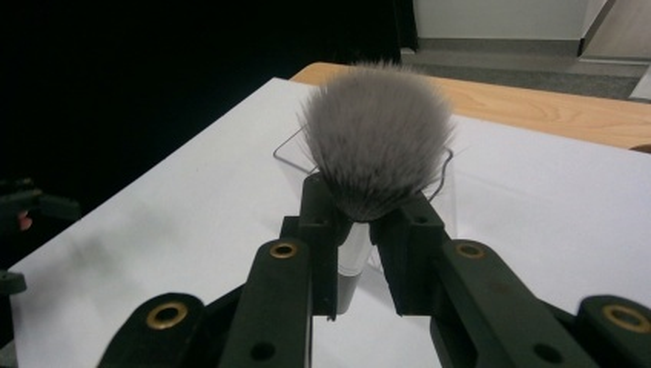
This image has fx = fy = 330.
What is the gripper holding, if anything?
A brush with soft grey bristles

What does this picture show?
A black robotic gripper holds a fluffy grey brush above a white surface, with a clear container behind it and a wooden edge in the background.

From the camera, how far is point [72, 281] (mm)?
394 millimetres

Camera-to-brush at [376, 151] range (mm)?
72 millimetres

